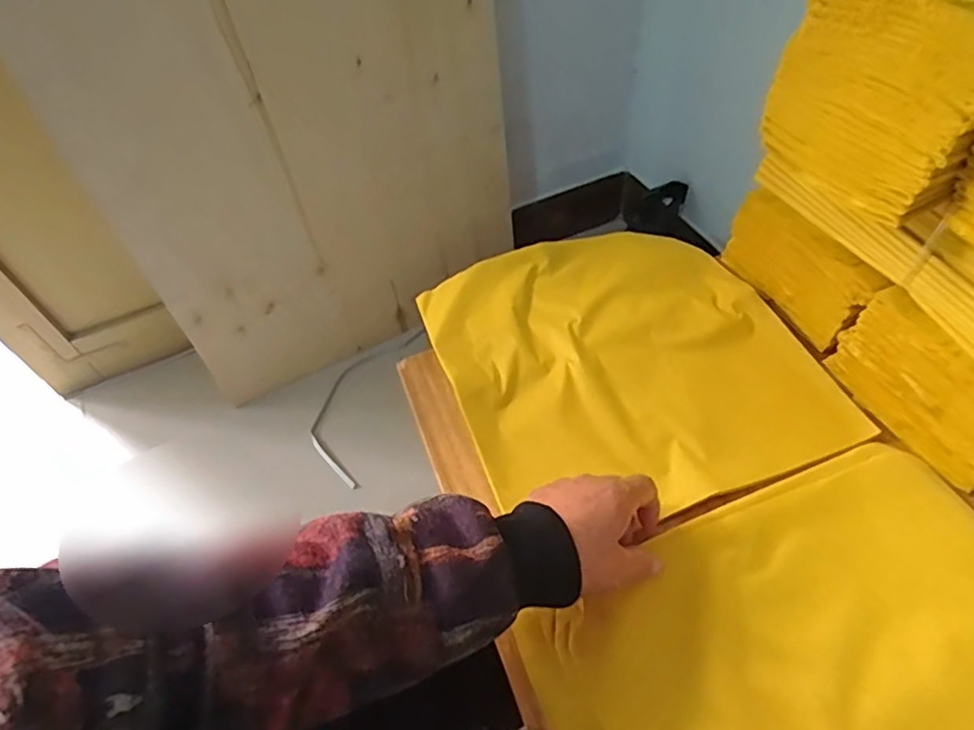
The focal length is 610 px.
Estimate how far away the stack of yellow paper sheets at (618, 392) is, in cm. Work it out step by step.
Endpoints: (469, 426), (876, 426)
Physical span: about 36.4 cm
Span in pixels = 876 - 469 = 407 px
Depth = focal length * physical span / span in pixels = 610 * 36.4 / 407 = 54.6 cm
